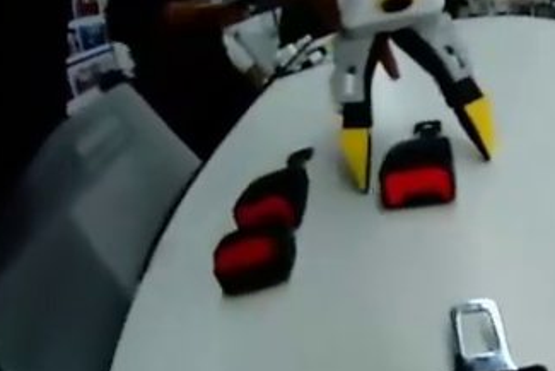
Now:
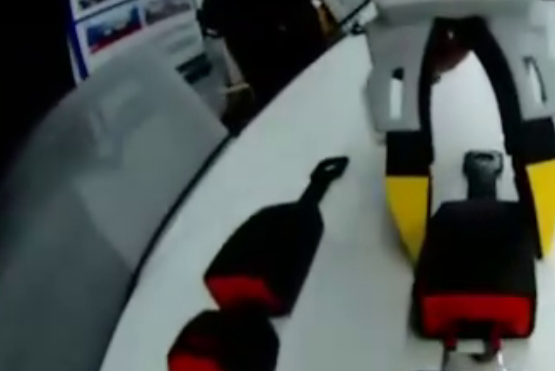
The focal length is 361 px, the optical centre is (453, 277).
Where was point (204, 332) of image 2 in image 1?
[244, 231]
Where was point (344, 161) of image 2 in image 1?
[310, 150]
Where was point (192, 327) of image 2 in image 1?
[232, 233]
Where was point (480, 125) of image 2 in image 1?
[404, 114]
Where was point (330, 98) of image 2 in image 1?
[279, 121]
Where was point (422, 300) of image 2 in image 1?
[391, 183]
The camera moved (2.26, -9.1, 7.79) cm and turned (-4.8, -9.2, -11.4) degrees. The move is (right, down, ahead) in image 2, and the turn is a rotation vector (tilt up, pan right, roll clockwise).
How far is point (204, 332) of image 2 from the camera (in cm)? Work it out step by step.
Match in image 1: (244, 231)
Lens distortion: too large to triangulate
Depth: about 13.0 cm
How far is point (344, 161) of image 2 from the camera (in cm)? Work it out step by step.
Match in image 1: (310, 150)
Lens distortion: too large to triangulate
Depth: about 26.4 cm
